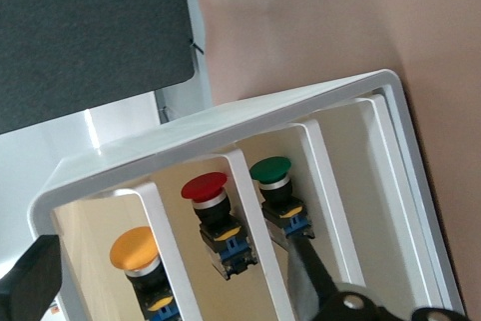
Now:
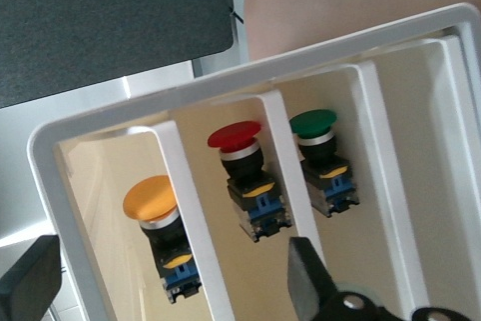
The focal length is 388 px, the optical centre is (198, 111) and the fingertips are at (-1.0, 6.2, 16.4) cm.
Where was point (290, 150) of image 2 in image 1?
[253, 198]
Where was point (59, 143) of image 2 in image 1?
[55, 209]
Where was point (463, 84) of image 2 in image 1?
[390, 134]
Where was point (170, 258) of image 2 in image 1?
[153, 301]
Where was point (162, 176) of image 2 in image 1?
[143, 228]
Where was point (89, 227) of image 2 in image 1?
[78, 275]
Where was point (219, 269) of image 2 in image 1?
[197, 308]
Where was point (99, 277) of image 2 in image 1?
[89, 317]
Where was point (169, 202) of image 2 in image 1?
[151, 251]
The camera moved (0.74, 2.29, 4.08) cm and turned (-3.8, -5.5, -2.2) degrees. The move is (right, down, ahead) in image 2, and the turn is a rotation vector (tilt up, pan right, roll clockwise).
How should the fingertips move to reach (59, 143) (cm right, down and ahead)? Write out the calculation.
Match in image 1: (55, 209)
Lens distortion: small
Corrected for the turn = (55, 209) rotated by (3.8, 5.5, 2.2) degrees = (95, 175)
Disparity in x = 95 - 59 = 36 px
Pixels from centre = 95 - 198 = -103 px
Depth = (focal length · move right - pixels from centre · move ahead) / disparity = (388 · 0.74 - (-103) · 4.08) / 36 = (287.12 - (-420.24)) / 36 = 707.36 / 36 = 19.6 cm
Right of the camera = (x - centre x) · depth / focal length = (59 - 198) · 19.6 / 388 = -7.0 cm
Down from the camera = (y - centre y) · depth / focal length = (143 - 111) · 19.6 / 388 = 1.6 cm
Offset = (right, down, depth) - fingertips = (-7.0, 1.6, 19.6) - (-1.0, 6.2, 16.4) = (-6.0, -4.6, 3.2) cm
Would the fingertips close on that exact spot? no
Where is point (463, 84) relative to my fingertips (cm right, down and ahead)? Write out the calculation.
Match in image 1: (390, 134)
Lens distortion: small
Corrected for the turn = (390, 134) rotated by (3.8, 5.5, 2.2) degrees = (438, 117)
Disparity in y = 117 - 84 = 33 px
Pixels from centre = 117 - 111 = 6 px
Depth = (focal length · move down - pixels from centre · move ahead) / disparity = (388 · 2.29 - 6 · 4.08) / 33 = (888.52 - 24.48) / 33 = 864.04 / 33 = 26.2 cm
Right of the camera ≈ 18.1 cm
Down from the camera ≈ -1.8 cm
Offset = (right, down, depth) - fingertips = (18.1, -1.8, 26.2) - (-1.0, 6.2, 16.4) = (19.1, -8.0, 9.8) cm
Would the fingertips close on that exact spot? no
